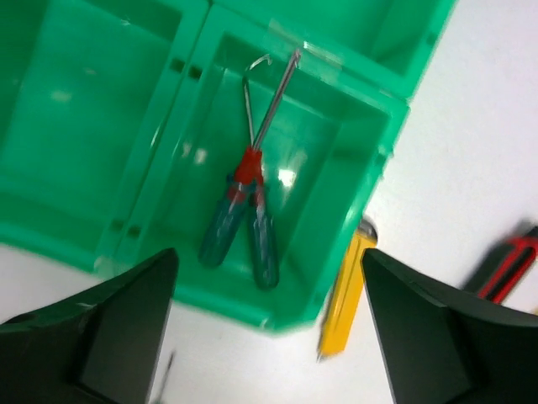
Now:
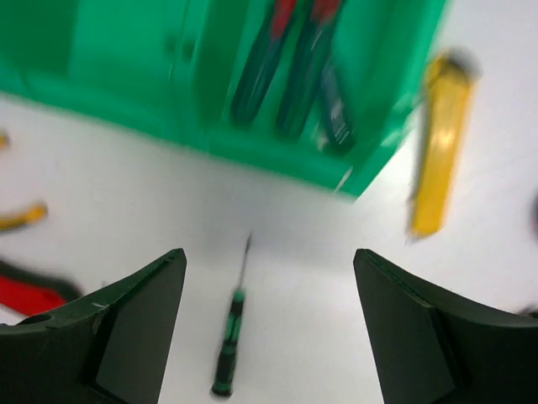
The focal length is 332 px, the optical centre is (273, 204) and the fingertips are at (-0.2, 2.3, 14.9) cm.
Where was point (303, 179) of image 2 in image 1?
[228, 317]
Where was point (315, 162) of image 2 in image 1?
[240, 303]
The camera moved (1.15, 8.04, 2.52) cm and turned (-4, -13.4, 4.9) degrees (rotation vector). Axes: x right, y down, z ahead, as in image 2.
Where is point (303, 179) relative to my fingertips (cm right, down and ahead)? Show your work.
Same point in image 1: (228, 317)
Lens distortion: small
With the camera's turn undone = (228, 317) rotated by (4, 13.4, -4.9) degrees = (315, 292)
Shift in y = 292 − 179 = 113 px
Pixels from centre = 292 − 204 = 88 px
Depth = (focal length × move down − pixels from centre × move ahead) / shift = (332 × 8.04 − 88 × 2.52) / 113 = (2669.28 − 221.76) / 113 = 2447.52 / 113 = 21.7 cm
Right of the camera = (x − centre x) × depth / focal length = (303 − 273) × 21.7 / 332 = 2.0 cm
Down from the camera = (y − centre y) × depth / focal length = (179 − 204) × 21.7 / 332 = -1.6 cm
From the fingertips = (right, down, depth) − fingertips = (2.0, -1.6, 21.7) − (-0.2, 2.3, 14.9) = (2.2, -3.9, 6.8) cm
Would the fingertips close on that exact spot? no
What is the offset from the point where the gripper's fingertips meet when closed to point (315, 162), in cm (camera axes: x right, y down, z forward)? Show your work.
Same point in image 1: (240, 303)
Lens distortion: small
With the camera's turn undone = (240, 303) rotated by (4, 13.4, -4.9) degrees = (325, 278)
Shift in y = 278 − 162 = 116 px
Pixels from centre = 278 − 204 = 74 px
Depth = (focal length × move down − pixels from centre × move ahead) / shift = (332 × 8.04 − 74 × 2.52) / 116 = (2669.28 − 186.48) / 116 = 2482.8 / 116 = 21.4 cm
Right of the camera = (x − centre x) × depth / focal length = (315 − 273) × 21.4 / 332 = 2.7 cm
Down from the camera = (y − centre y) × depth / focal length = (162 − 204) × 21.4 / 332 = -2.7 cm
From the fingertips = (right, down, depth) − fingertips = (2.7, -2.7, 21.4) − (-0.2, 2.3, 14.9) = (2.9, -5.0, 6.5) cm
Would the fingertips close on that exact spot? no
